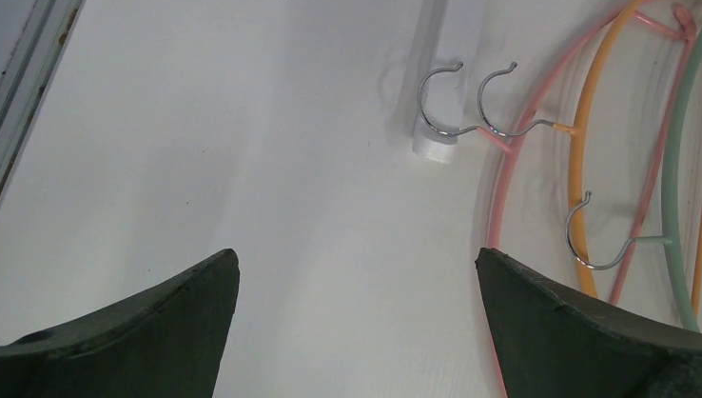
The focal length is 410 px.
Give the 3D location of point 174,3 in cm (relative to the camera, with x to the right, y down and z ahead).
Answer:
(-13.7, -15.1, 32.2)

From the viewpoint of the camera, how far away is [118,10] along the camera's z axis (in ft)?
1.049

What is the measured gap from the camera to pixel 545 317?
9.4 centimetres

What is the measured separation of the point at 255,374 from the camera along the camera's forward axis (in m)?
0.274

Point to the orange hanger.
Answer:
(575,169)

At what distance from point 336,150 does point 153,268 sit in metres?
0.153

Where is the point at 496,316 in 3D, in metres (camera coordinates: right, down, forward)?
(0.046, 0.038, 0.128)

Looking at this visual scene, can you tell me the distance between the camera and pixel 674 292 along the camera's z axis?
295 millimetres

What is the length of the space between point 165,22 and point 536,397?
0.344 metres

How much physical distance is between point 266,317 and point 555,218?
0.731 ft

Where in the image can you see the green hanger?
(675, 169)

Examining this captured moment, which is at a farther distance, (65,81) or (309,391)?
(65,81)

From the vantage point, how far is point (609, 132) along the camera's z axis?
0.317m

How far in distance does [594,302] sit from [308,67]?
27.2cm

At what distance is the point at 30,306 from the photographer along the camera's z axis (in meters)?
0.277

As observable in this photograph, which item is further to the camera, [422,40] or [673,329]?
[422,40]

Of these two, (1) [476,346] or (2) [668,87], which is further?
(2) [668,87]

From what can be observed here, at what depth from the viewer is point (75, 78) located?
309 mm

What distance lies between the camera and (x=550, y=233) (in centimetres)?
30.0
